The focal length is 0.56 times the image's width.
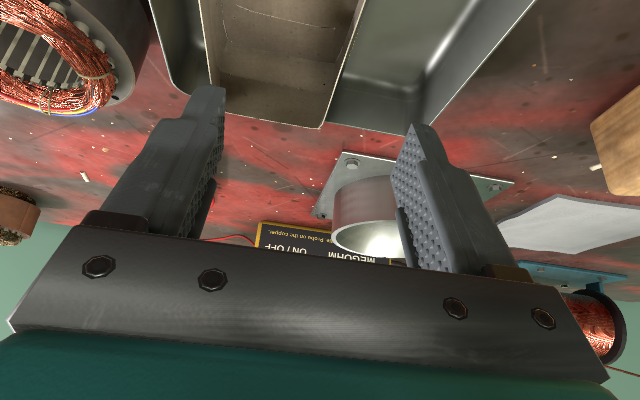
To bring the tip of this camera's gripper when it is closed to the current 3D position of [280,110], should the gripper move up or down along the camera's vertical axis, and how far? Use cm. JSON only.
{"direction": "up", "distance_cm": 2.3}

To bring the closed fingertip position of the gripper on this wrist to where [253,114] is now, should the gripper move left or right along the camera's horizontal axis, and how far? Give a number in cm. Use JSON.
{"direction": "left", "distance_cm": 3.3}

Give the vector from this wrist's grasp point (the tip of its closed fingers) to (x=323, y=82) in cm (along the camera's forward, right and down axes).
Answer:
(6.9, 0.4, -4.4)

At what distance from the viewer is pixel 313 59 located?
223mm

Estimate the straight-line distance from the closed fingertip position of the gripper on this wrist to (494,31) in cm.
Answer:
9.3

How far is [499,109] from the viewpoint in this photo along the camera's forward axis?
25.9cm

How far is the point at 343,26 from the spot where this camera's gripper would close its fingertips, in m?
0.085

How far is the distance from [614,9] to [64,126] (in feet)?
1.348

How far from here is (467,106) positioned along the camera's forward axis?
25.9 centimetres

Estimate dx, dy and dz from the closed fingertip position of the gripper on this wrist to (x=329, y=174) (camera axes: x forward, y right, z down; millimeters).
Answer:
(225, 12, 0)

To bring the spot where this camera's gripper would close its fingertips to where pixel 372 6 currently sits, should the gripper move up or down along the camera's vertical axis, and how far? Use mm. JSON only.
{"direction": "up", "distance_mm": 74}

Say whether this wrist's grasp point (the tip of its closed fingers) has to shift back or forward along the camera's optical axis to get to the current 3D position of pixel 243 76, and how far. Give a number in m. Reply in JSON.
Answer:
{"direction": "forward", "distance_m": 0.059}

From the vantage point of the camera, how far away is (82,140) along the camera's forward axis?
0.358 metres

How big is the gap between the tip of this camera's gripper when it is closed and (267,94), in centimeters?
7.0

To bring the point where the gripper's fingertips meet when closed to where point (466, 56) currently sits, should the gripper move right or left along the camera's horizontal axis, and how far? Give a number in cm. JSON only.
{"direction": "right", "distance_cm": 7.5}

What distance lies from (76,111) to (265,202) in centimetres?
27.6

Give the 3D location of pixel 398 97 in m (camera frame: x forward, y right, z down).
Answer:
(0.240, 0.051, -0.067)

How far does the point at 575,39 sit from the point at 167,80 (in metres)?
0.256

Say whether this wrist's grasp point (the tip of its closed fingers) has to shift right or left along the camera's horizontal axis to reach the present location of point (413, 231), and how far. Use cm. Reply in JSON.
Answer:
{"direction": "right", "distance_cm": 3.4}

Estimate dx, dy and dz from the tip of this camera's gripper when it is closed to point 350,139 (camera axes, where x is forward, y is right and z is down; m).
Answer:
(0.161, 0.028, -0.025)
